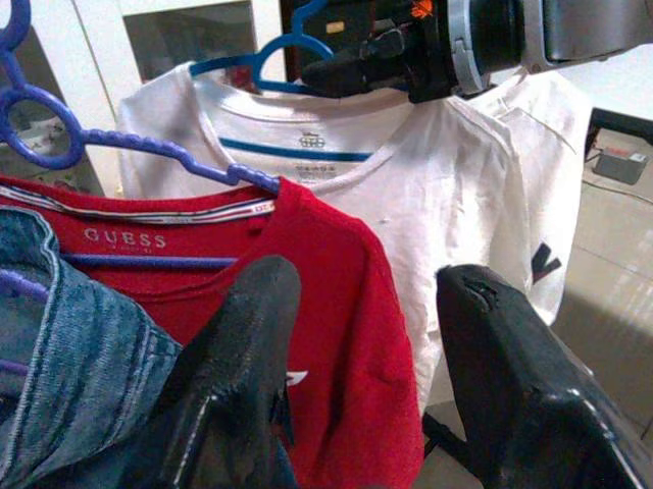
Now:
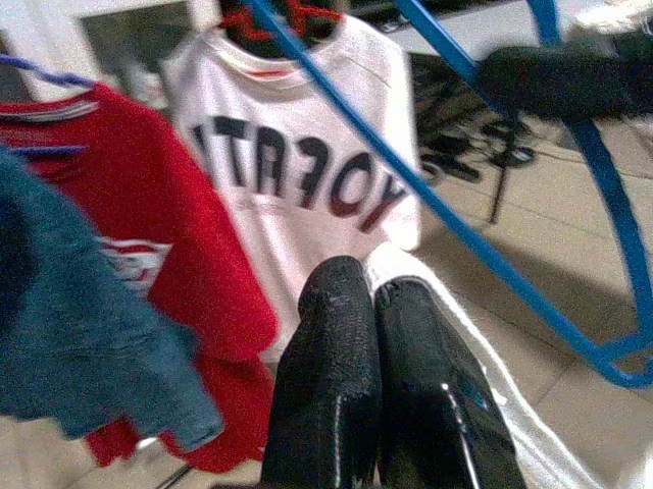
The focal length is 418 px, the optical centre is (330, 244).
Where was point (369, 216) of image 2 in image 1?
hidden
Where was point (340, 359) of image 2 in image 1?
on the gripper
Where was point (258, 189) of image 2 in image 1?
hidden
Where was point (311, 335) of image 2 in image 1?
on the gripper
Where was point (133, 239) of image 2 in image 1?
hidden
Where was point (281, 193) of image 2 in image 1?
hidden
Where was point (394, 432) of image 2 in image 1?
on the gripper
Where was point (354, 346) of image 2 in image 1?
on the gripper
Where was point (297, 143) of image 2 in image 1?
hidden
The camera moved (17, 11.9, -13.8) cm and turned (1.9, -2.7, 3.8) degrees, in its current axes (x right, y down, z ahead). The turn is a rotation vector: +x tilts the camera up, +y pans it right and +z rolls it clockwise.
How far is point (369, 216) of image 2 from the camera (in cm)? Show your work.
In image 1: hidden, so can't triangulate
Depth: about 62.1 cm
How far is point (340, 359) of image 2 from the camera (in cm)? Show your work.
In image 1: it moves with the camera, so can't triangulate
Depth: about 6.2 cm
